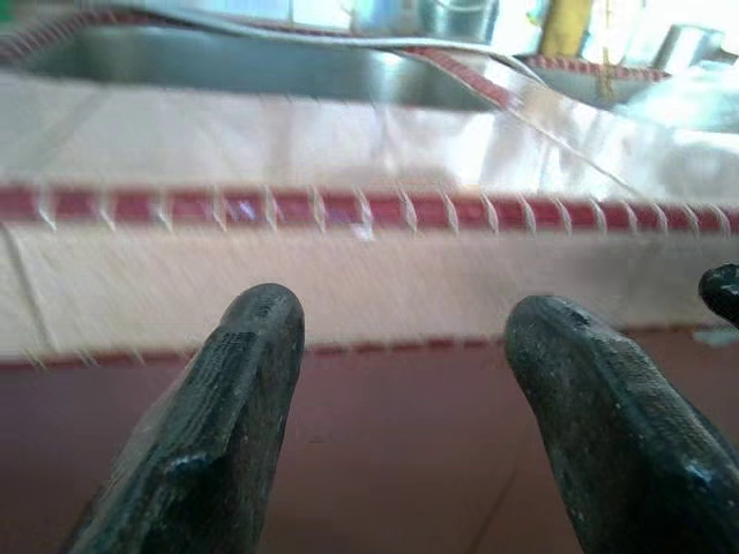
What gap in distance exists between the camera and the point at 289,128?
0.261 metres

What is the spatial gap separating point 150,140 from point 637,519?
234 mm

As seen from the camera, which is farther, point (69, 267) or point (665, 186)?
point (665, 186)

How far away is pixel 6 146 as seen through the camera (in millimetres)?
196

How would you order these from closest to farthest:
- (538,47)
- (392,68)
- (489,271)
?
(489,271) → (392,68) → (538,47)

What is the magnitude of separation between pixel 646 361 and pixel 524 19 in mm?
671

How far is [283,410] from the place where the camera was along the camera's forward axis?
0.289 ft

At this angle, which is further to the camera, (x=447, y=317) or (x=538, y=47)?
(x=538, y=47)

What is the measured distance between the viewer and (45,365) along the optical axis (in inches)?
8.22

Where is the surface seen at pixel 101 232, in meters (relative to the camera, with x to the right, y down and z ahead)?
(-0.101, -0.015, 0.172)

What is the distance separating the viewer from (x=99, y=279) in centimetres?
18.4

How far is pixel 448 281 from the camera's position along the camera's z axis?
219mm

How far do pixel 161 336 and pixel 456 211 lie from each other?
143mm

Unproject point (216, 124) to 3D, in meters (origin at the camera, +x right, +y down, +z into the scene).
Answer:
(-0.084, -0.080, 0.251)

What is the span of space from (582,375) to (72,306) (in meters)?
0.194

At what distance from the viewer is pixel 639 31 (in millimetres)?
703

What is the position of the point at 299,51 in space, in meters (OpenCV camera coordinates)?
(-0.091, -0.279, 0.587)

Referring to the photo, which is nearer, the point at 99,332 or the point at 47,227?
the point at 47,227

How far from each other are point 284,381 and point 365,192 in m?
0.129

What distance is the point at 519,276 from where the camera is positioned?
0.743ft

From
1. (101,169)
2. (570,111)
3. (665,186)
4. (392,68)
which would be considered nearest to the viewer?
(101,169)

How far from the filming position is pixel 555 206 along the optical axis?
0.728ft

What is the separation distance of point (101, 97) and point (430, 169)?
192mm
